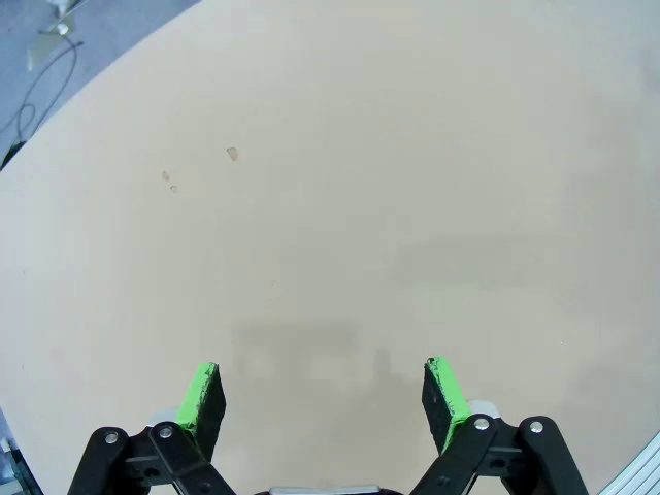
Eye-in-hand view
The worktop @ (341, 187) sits 0.264 m from the camera.
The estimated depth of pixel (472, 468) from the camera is 0.079 m.
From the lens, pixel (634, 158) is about 0.250 m away.
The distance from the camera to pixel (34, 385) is 0.261 m.
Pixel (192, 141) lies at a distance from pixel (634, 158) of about 0.390 m.
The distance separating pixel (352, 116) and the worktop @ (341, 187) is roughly 0.060 m.
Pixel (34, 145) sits 0.296 m from the camera.
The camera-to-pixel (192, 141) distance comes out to 0.278 m.
